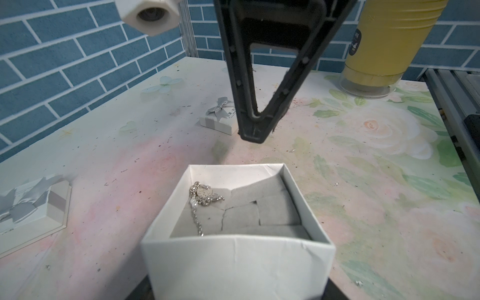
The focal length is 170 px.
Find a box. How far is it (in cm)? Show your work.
Position in the image: (219, 119)
Edges: (211, 107), (235, 131)
Apparent size = sqrt((235 - 211)**2 + (131 - 107)**2) = 34 px
True size ~ 6.6 cm
Distance = focal length * true size / apparent size = 170 * 6.6 / 34 = 33.0 cm
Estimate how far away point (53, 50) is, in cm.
35.0
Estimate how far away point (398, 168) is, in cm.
23.7
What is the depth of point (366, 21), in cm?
29.8
